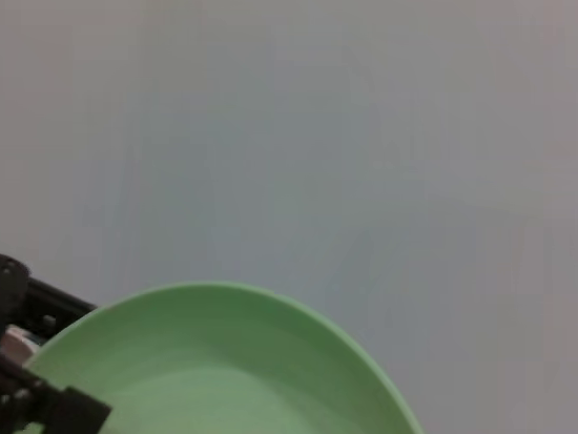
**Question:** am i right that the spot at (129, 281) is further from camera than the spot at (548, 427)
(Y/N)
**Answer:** Y

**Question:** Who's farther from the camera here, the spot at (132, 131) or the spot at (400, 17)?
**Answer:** the spot at (132, 131)

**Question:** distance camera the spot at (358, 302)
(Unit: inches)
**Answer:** Around 18.2 in.

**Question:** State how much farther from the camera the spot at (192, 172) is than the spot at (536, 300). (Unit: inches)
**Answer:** The gap is 3.4 in.

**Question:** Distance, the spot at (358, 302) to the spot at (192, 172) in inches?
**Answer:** It comes to 6.5 in.

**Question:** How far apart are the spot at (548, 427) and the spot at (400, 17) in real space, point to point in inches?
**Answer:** My estimate is 11.3 in.

